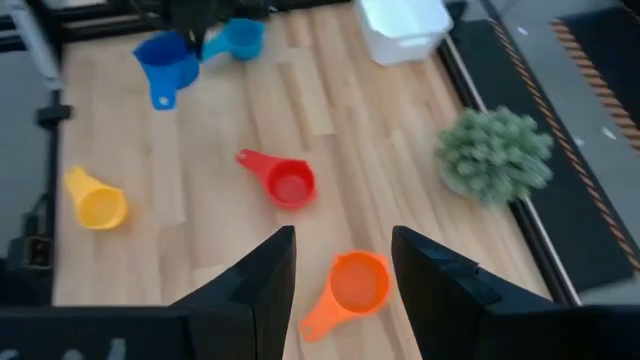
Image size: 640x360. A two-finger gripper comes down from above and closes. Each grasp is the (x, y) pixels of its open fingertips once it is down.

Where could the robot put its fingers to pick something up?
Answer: [[325, 271], [365, 319]]

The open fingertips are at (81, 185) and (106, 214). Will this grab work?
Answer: No

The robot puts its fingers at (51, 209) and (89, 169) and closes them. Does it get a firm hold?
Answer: No

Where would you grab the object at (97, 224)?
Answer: [[79, 225], [113, 183]]

